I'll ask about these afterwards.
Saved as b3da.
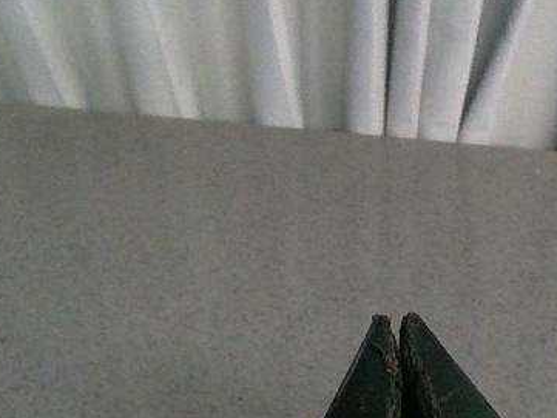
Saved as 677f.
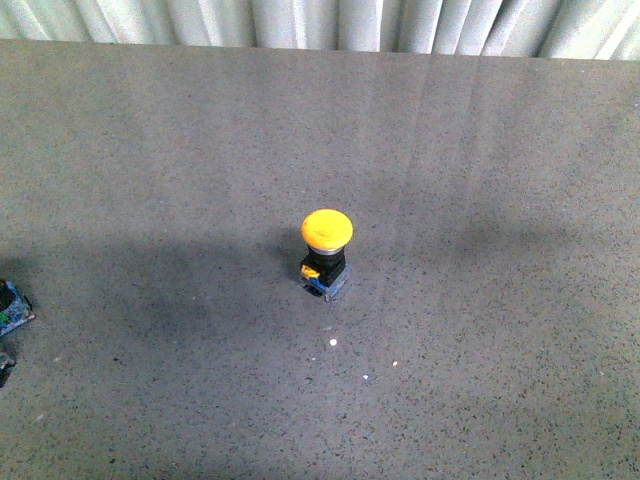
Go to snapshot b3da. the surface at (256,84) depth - 64.5 cm
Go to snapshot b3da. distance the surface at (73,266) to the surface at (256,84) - 26.3 cm
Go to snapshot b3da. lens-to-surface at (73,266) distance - 50.6 cm
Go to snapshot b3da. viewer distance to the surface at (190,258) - 50.1 cm
